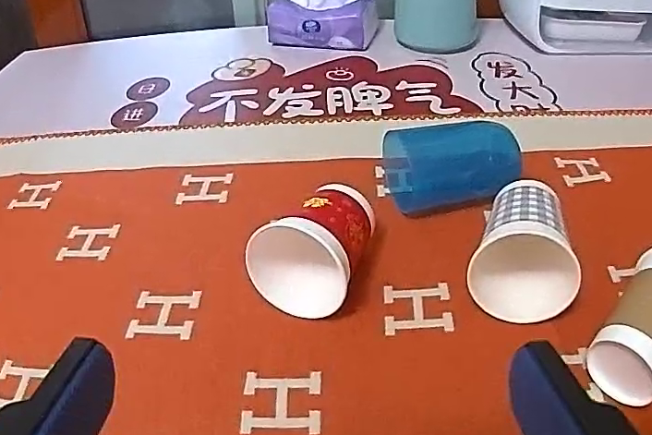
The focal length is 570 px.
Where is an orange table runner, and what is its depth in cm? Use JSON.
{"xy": [182, 398], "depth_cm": 32.9}
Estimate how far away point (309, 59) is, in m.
0.738
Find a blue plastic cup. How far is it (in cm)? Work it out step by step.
Position in the image: (452, 164)
Opposite edges: (383, 175), (522, 159)
Size in pixels = √((522 - 383)² + (175 - 159)²) = 140 px
Actual size ≈ 11.7 cm
Distance from the camera = focal length · actual size / size in pixels = 570 · 11.7 / 140 = 47.6 cm
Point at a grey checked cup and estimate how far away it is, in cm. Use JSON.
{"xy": [524, 252], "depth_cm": 34.3}
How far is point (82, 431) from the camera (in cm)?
9.4
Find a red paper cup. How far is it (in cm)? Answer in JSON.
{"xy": [313, 250], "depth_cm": 35.8}
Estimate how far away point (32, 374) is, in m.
0.342
